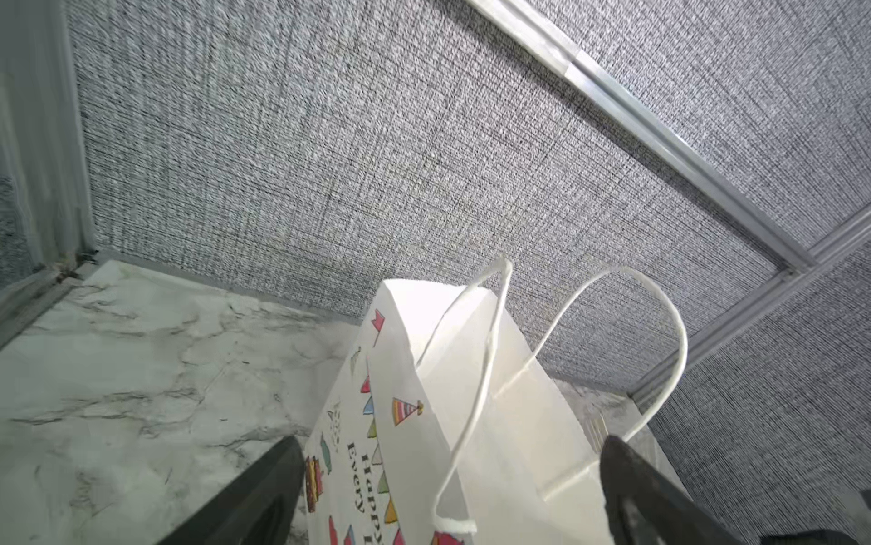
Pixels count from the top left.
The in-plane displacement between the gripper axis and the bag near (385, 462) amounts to 1 in left and 4 in down.
